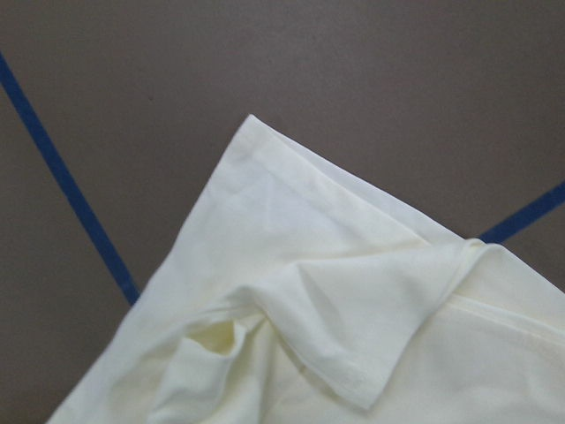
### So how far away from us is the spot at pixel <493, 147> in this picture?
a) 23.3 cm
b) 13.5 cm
a

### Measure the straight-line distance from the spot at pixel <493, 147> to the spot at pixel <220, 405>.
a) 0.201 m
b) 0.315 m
a

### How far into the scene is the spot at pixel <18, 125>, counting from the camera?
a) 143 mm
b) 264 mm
b

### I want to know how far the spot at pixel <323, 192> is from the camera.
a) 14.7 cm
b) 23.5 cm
b

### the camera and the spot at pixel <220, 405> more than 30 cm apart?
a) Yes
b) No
b

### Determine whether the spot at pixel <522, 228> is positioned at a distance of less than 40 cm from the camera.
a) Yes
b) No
a

